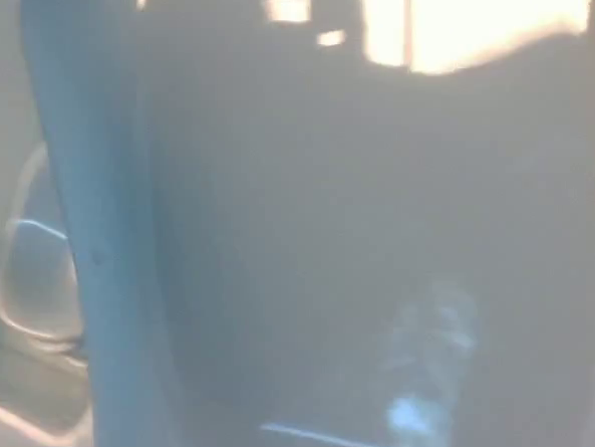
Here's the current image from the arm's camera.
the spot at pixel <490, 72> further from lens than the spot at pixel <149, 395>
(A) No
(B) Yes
(A) No
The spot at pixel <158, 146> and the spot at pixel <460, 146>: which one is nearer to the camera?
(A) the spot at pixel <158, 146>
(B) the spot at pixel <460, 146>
(B) the spot at pixel <460, 146>
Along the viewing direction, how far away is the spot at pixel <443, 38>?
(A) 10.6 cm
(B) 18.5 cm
(B) 18.5 cm
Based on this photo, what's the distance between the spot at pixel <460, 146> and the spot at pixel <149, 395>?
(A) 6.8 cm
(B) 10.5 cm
(B) 10.5 cm
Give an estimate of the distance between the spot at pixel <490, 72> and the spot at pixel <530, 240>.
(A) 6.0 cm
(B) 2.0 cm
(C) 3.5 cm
(C) 3.5 cm
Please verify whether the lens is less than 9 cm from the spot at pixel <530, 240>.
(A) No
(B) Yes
(A) No
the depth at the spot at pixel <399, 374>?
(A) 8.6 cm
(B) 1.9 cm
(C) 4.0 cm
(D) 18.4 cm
(D) 18.4 cm
